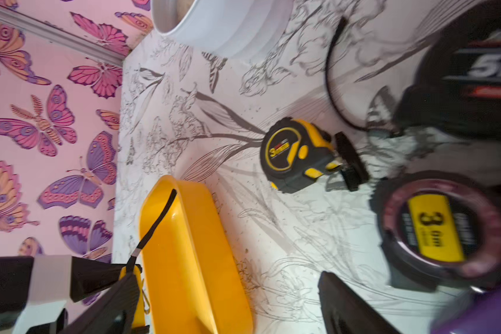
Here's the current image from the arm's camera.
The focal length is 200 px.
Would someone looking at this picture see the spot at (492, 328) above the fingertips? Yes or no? No.
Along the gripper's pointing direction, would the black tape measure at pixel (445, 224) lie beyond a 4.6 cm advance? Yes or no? No.
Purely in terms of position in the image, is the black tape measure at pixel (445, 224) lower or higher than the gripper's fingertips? Higher.
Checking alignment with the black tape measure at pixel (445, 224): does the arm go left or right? Right.
